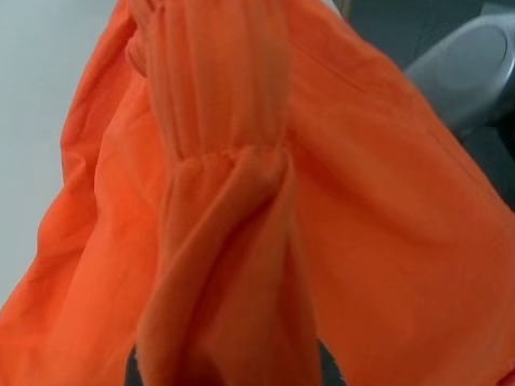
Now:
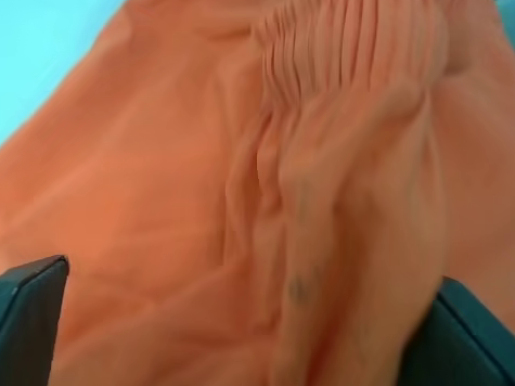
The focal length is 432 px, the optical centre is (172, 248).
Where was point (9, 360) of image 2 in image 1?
on the gripper
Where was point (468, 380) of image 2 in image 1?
on the gripper
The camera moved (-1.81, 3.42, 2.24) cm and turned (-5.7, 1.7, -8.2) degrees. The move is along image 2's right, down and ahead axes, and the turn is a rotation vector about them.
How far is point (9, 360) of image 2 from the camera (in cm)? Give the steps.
Match in image 1: it moves with the camera, so can't triangulate
Depth ≈ 7.1 cm
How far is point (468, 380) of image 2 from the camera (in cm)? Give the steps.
Match in image 1: it moves with the camera, so can't triangulate
Depth ≈ 6.9 cm
